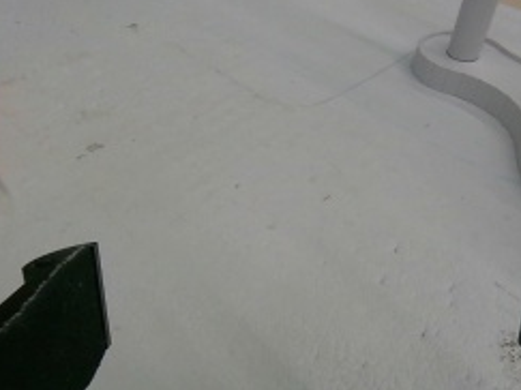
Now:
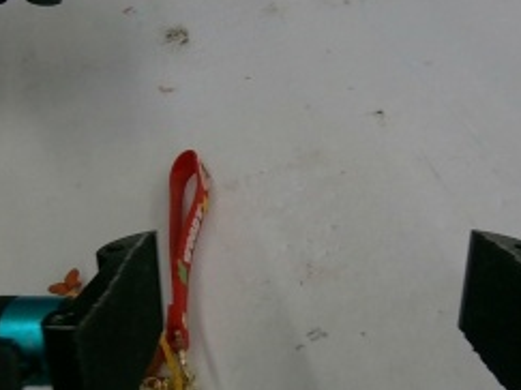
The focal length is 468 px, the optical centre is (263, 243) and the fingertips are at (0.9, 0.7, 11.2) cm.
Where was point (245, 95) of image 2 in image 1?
[16, 31]
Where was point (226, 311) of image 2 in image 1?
[11, 150]
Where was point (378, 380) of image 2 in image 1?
[149, 160]
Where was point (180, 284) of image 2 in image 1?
out of view
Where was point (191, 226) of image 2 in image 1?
out of view
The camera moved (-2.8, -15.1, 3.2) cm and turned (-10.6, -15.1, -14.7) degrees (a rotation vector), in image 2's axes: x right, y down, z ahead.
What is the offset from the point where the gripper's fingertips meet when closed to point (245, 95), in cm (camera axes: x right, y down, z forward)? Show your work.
Match in image 1: (16, 31)
Lens distortion: small
Corrected for the turn = (16, 31) rotated by (10.6, 15.1, 14.7) degrees = (210, -103)
Parallax in y = -103 − 95 = -198 px
Pixels from centre = -103 − 243 = -346 px
Depth = (focal length × move down − pixels from centre × move ahead) ÷ parallax = (468 × (-15.1) − (-346) × 3.2) ÷ (-198) = (-7066.8 − (-1107.2)) ÷ (-198) = -5959.6 ÷ (-198) = 30.1 cm
Right of the camera = (x − centre x) × depth ÷ focal length = (245 − 263) × 30.1 ÷ 468 = -1.2 cm
Down from the camera = (y − centre y) × depth ÷ focal length = (95 − 243) × 30.1 ÷ 468 = -9.5 cm
From the fingertips = (right, down, depth) − fingertips = (-1.2, -9.5, 30.1) − (0.9, 0.7, 11.2) = (-2.1, -10.2, 18.9) cm
Would the fingertips close on that exact spot? no
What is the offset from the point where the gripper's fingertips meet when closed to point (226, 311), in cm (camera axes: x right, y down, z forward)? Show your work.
Match in image 1: (11, 150)
Lens distortion: small
Corrected for the turn = (11, 150) rotated by (10.6, 15.1, 14.7) degrees = (182, 24)
Parallax in y = 24 − 311 = -287 px
Pixels from centre = 24 − 243 = -219 px
Depth = (focal length × move down − pixels from centre × move ahead) ÷ parallax = (468 × (-15.1) − (-219) × 3.2) ÷ (-287) = (-7066.8 − (-700.8)) ÷ (-287) = -6366 ÷ (-287) = 22.2 cm
Right of the camera = (x − centre x) × depth ÷ focal length = (226 − 263) × 22.2 ÷ 468 = -1.8 cm
Down from the camera = (y − centre y) × depth ÷ focal length = (311 − 243) × 22.2 ÷ 468 = 3.2 cm
From the fingertips = (right, down, depth) − fingertips = (-1.8, 3.2, 22.2) − (0.9, 0.7, 11.2) = (-2.7, 2.5, 11.0) cm
Would the fingertips close on that exact spot? no
